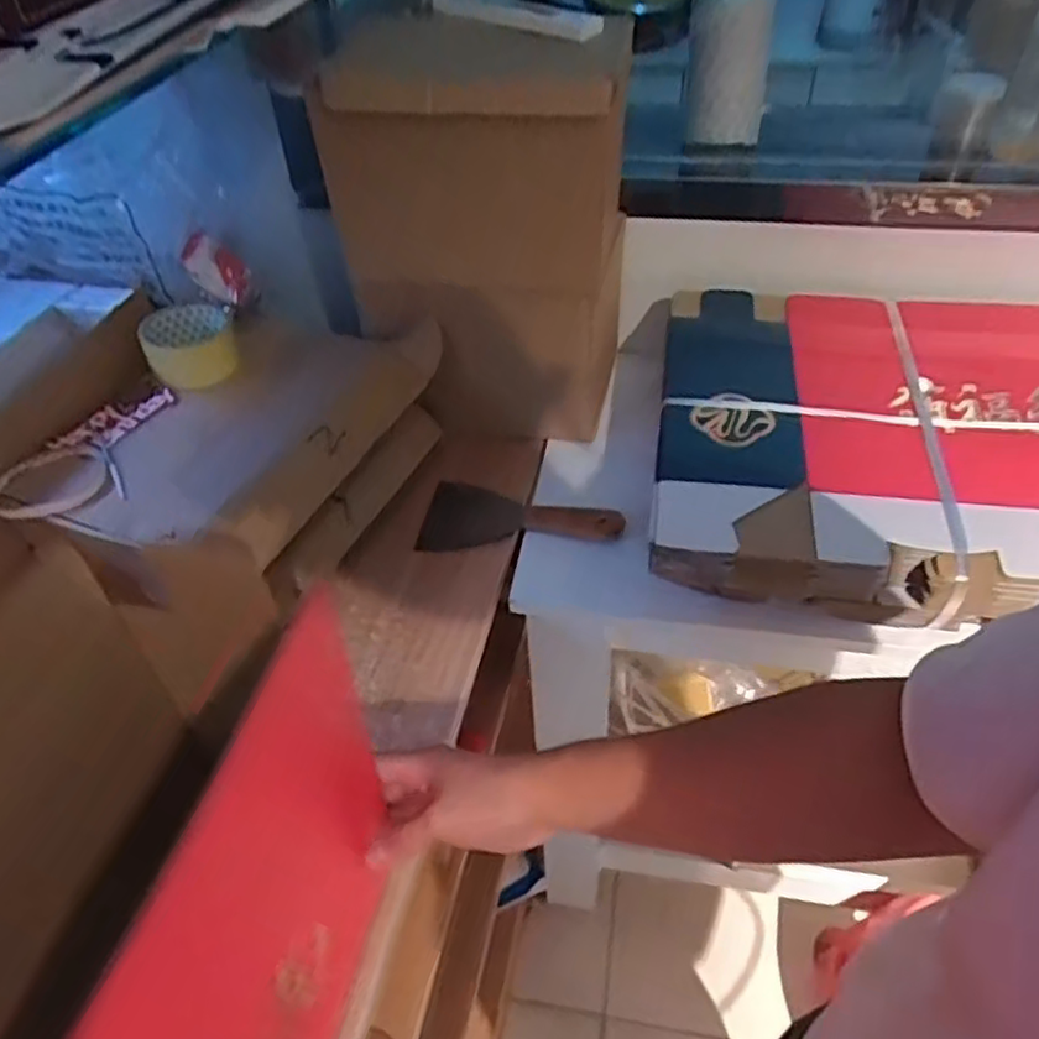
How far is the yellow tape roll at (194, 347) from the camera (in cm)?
78.7
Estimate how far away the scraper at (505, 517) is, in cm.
78.1
